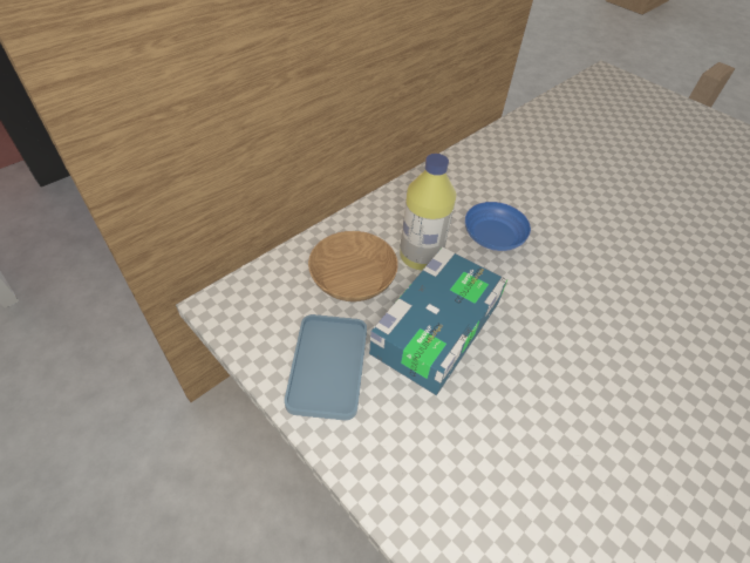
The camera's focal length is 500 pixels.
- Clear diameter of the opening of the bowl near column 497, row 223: 0.103 meters
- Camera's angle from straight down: 40°
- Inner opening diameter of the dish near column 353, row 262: 0.126 meters
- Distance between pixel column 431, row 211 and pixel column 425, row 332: 0.167 meters
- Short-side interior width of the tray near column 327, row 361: 0.083 meters
